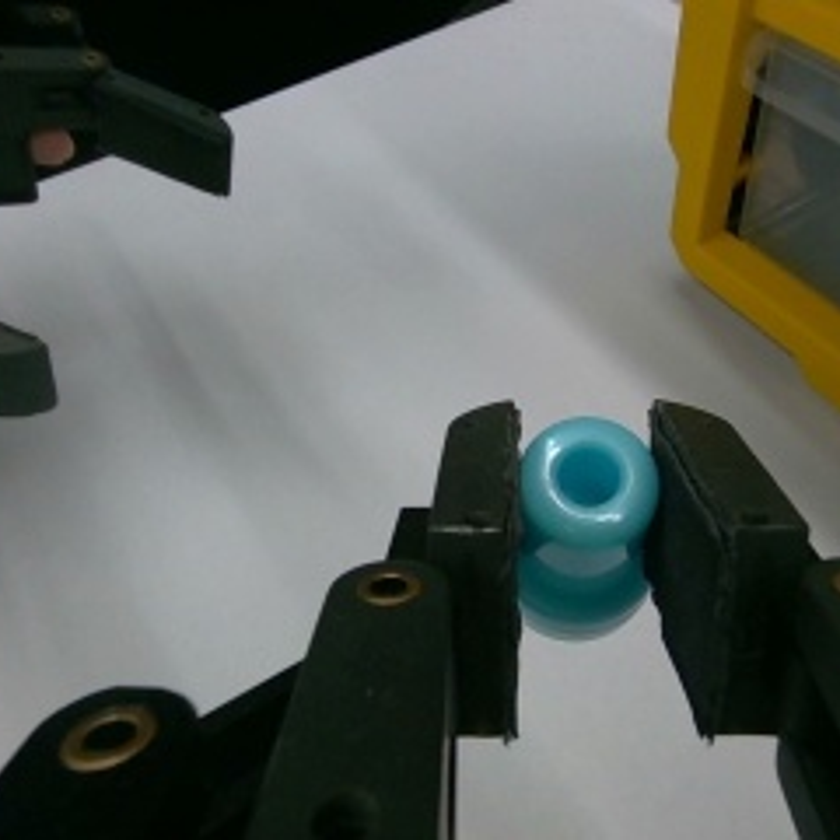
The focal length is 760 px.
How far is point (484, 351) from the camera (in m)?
0.29
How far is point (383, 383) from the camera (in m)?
0.29
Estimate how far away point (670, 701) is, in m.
0.21
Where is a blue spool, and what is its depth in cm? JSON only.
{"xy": [589, 484], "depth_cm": 9.7}
